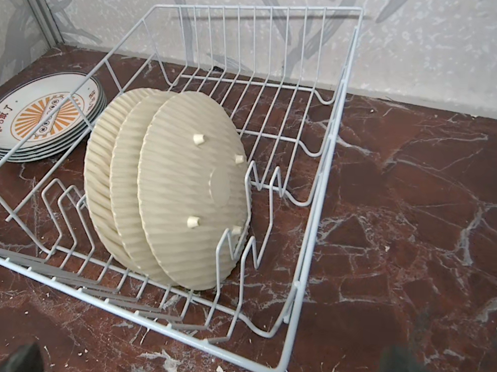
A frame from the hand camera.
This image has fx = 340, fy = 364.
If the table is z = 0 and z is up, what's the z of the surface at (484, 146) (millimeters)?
Approx. 0mm
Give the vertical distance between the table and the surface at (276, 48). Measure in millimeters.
Approx. 32mm
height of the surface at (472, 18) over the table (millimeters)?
Approx. 101mm
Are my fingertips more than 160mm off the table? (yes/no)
Yes
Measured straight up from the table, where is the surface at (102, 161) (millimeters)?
Approx. 149mm
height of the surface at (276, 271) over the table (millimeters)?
Approx. 0mm
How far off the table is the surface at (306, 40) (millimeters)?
Approx. 50mm
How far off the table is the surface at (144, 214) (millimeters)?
Approx. 130mm
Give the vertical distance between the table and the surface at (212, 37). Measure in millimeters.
Approx. 39mm
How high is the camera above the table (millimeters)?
Approx. 340mm
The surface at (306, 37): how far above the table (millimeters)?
Approx. 57mm
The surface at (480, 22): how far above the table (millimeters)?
Approx. 97mm
